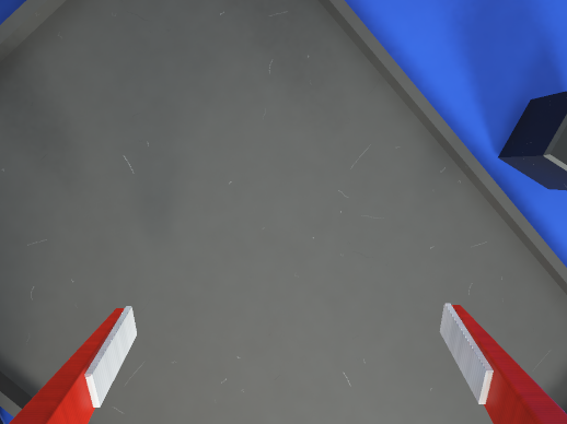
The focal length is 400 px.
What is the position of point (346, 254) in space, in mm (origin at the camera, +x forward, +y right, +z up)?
(166, 26, -17)

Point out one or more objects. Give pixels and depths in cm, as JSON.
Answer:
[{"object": "tray", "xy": [234, 227], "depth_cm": 16.0}]

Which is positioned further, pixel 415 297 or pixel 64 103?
pixel 415 297

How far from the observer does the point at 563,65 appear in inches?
6.75

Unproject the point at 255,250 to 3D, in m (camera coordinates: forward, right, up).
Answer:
(0.162, -0.011, -0.016)

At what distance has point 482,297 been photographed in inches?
6.90

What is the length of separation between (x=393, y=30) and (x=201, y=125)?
8.6 centimetres

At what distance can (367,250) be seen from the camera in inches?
6.58

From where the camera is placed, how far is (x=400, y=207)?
16.7 cm

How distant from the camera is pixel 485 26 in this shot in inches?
6.53

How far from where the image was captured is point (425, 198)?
167 millimetres

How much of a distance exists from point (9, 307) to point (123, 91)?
93mm

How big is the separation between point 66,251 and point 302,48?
0.393 ft

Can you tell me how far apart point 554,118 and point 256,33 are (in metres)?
0.117

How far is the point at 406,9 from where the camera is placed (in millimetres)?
161

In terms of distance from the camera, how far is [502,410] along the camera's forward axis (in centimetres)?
9.8
